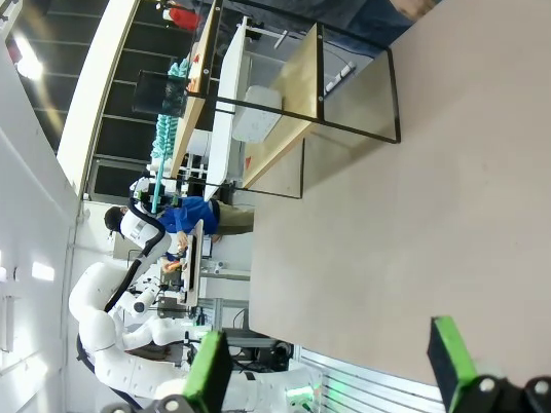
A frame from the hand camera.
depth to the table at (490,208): 0.39m
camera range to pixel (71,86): 5.03m
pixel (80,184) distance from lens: 5.12m
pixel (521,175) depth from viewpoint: 0.35m
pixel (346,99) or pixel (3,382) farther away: pixel (3,382)
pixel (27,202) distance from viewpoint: 3.15m
